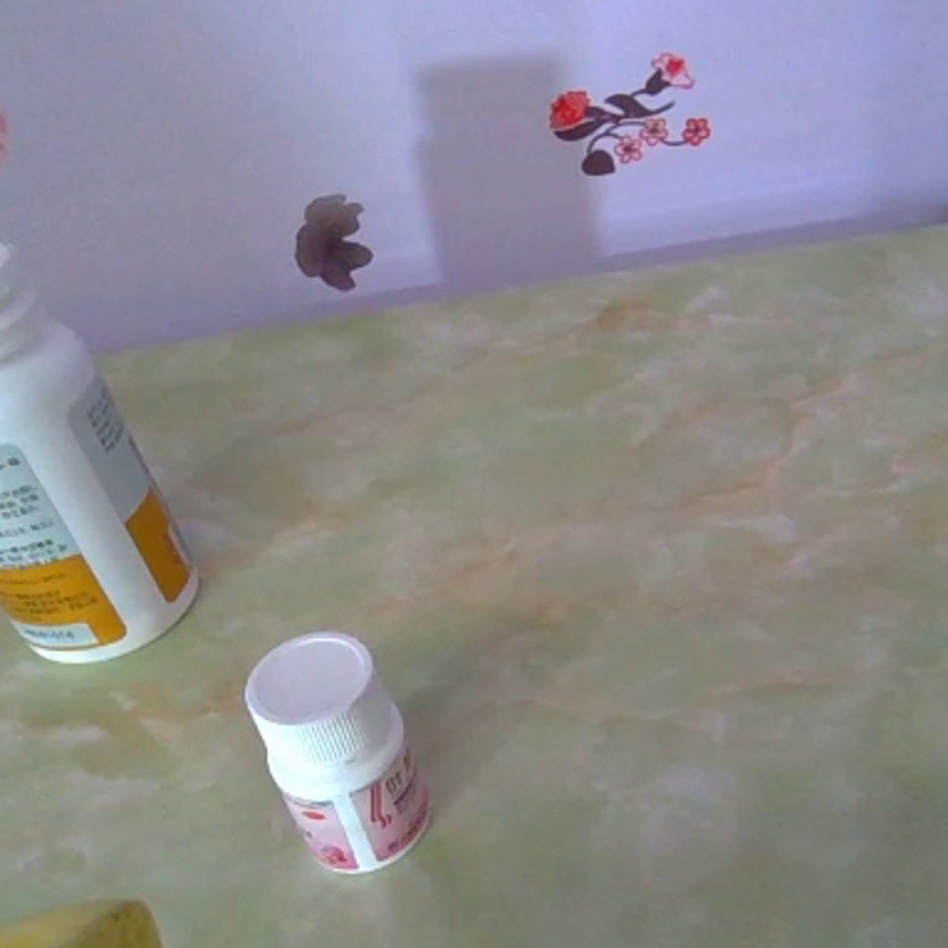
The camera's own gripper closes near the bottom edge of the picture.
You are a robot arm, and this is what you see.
> Distance, please: fingertips to the small bottle at (337, 753). In cm, please.
11.4 centimetres
> how far do I still have to push forward to be even with the big bottle at (21, 456)
In cm, please.
14.6 centimetres
> Relative to the gripper, how far over to the left or right is the big bottle at (21, 456) (cm)?
left by 14.4 centimetres
